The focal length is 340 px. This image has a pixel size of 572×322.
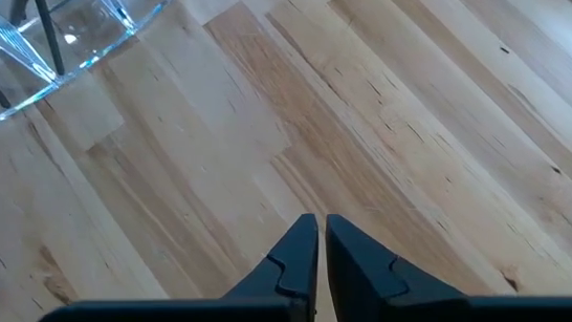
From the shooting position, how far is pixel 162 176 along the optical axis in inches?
9.27

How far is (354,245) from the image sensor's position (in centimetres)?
7.9

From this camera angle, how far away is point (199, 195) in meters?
0.232

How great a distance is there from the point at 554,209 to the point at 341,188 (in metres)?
0.152

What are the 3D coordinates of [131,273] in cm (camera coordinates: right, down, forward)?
(-10.0, 7.3, 21.9)

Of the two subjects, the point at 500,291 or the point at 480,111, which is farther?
the point at 480,111

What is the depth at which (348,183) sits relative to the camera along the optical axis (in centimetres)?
23.5

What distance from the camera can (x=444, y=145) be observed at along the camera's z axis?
0.242 meters

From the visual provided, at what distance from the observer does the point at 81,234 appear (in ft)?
0.738

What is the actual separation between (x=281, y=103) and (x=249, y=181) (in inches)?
2.46

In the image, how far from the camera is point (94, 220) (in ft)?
0.746

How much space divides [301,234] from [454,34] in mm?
250

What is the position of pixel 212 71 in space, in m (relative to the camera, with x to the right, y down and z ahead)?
(-0.055, -0.066, 0.256)

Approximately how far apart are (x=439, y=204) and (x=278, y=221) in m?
0.112

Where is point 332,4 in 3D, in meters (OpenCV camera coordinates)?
(0.037, -0.124, 0.271)

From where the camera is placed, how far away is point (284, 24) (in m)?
0.266

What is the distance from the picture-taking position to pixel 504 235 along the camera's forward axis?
0.742ft

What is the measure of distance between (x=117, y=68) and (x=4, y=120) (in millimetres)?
86

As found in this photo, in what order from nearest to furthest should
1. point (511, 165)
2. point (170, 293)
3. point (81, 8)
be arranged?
point (170, 293)
point (511, 165)
point (81, 8)

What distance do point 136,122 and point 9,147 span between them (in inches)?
3.49

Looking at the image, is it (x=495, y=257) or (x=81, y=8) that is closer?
(x=495, y=257)

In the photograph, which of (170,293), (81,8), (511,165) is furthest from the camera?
(81,8)

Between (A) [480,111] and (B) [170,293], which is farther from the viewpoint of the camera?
(A) [480,111]
